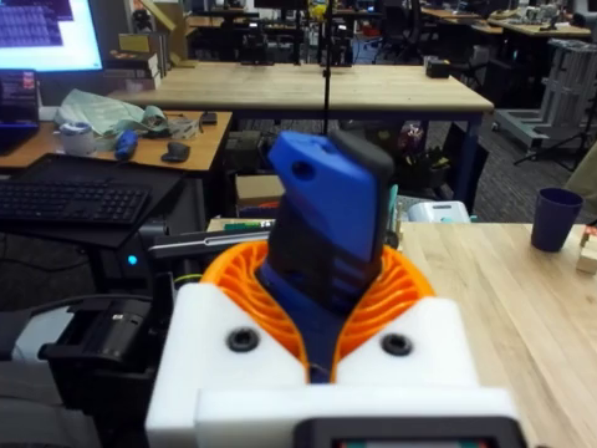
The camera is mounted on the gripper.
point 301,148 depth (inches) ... 4.2
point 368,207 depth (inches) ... 4.1
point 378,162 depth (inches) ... 4.1
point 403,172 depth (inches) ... 84.7
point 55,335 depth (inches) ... 13.9
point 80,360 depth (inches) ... 13.0
